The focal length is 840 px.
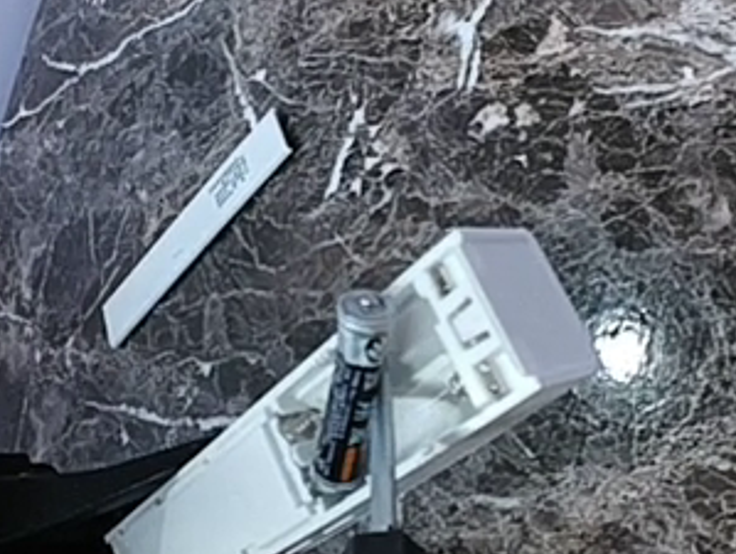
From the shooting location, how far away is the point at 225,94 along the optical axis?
0.410 m

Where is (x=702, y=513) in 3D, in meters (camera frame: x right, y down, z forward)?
(0.090, 0.063, 0.208)

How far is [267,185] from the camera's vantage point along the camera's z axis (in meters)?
0.368

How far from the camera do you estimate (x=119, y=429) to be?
0.407 metres

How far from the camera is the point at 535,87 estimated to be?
0.918 feet

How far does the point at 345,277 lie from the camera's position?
1.051 ft

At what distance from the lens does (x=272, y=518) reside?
166mm

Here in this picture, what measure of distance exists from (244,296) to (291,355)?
0.140ft

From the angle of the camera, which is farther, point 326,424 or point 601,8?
point 601,8

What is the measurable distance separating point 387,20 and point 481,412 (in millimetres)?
244

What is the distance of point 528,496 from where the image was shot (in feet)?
0.807

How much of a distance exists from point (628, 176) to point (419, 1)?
128 millimetres

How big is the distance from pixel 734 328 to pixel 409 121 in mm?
150

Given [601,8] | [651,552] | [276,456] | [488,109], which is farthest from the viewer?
[488,109]

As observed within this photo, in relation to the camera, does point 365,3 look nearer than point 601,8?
No

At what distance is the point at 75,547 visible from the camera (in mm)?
219

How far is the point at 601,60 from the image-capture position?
0.263 metres

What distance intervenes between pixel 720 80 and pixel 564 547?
5.76 inches

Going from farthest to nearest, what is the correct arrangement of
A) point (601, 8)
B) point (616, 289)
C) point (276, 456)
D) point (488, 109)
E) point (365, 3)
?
point (365, 3)
point (488, 109)
point (601, 8)
point (616, 289)
point (276, 456)

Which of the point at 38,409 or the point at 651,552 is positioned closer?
the point at 651,552

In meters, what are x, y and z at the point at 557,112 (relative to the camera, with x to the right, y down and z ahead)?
(0.062, -0.055, 0.272)

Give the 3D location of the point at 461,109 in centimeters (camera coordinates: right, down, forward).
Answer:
(3.4, -6.1, 30.1)

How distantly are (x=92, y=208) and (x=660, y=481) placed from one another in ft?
1.220
